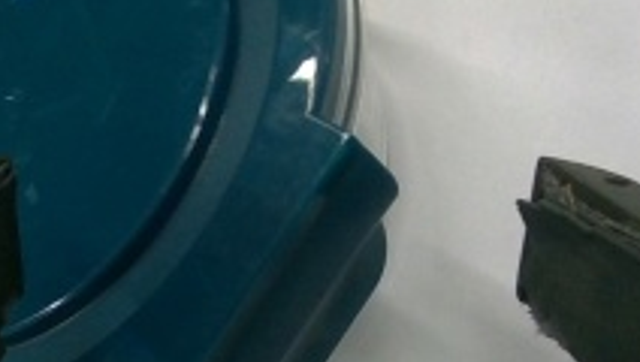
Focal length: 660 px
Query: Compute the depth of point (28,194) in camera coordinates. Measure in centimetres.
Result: Approx. 11.4cm.
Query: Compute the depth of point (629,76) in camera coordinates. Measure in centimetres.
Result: Approx. 15.6cm.
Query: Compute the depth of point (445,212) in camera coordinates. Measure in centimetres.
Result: Approx. 16.1cm.
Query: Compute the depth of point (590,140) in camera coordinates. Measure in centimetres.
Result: Approx. 15.4cm.
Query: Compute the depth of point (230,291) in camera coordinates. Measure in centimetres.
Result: Approx. 9.6cm.
